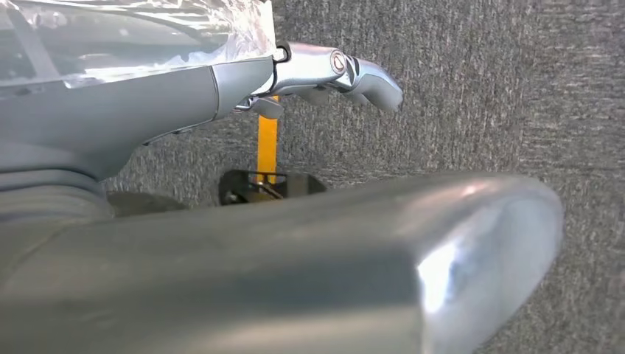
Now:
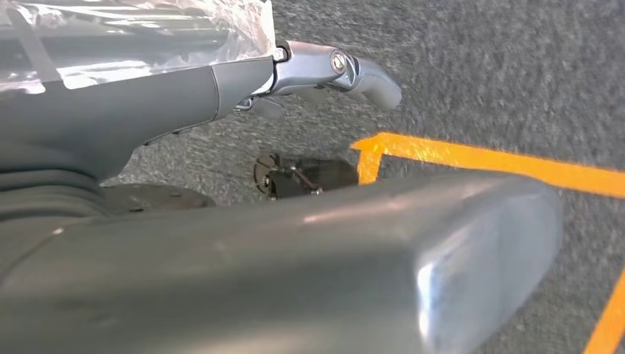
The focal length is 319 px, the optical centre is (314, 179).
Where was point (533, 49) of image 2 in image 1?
[488, 82]
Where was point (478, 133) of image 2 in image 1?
[444, 157]
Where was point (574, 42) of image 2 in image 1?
[521, 76]
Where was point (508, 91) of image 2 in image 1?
[469, 119]
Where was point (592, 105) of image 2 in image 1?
[541, 131]
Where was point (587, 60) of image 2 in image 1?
[534, 92]
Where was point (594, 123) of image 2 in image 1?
[545, 147]
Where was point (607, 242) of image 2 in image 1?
[567, 257]
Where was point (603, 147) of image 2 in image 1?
[555, 168]
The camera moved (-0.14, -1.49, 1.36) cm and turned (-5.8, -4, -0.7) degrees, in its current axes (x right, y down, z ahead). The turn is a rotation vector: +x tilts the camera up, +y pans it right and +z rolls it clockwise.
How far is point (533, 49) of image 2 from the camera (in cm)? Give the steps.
Same point in image 1: (488, 82)
Lens distortion: small
With the camera's turn undone = (488, 82) rotated by (5.8, 4, 0.7) degrees = (527, 43)
Shift in x = 527 - 533 = -6 px, too small to triangulate
Estimated depth ≈ 46.6 cm
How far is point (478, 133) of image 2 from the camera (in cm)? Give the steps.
Same point in image 1: (444, 157)
Lens distortion: small
With the camera's turn undone = (444, 157) rotated by (5.8, 4, 0.7) degrees = (473, 125)
Shift in y = 125 - 133 = -8 px, too small to triangulate
Estimated depth ≈ 51.1 cm
